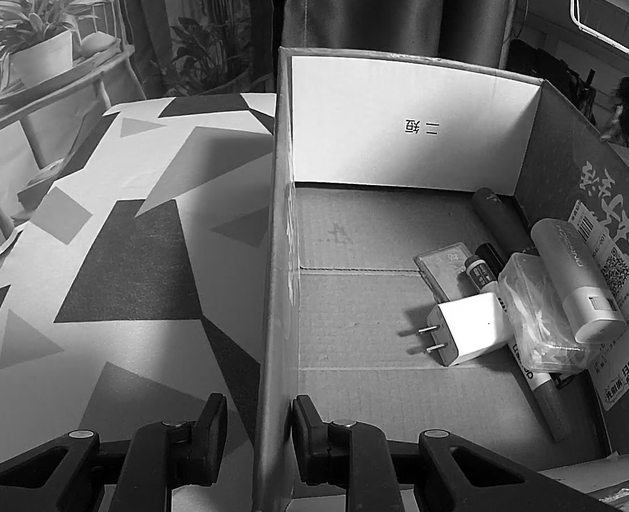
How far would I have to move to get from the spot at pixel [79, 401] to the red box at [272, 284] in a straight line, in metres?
0.183
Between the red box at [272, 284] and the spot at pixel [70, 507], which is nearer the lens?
spot at pixel [70, 507]
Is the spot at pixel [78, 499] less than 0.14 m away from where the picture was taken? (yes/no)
yes
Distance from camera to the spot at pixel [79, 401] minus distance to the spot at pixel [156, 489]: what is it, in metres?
0.163
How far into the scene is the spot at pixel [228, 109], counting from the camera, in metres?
0.498
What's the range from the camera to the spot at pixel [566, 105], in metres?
0.283
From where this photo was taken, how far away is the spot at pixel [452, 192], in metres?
0.378
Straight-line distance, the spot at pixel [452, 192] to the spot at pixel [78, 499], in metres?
0.376
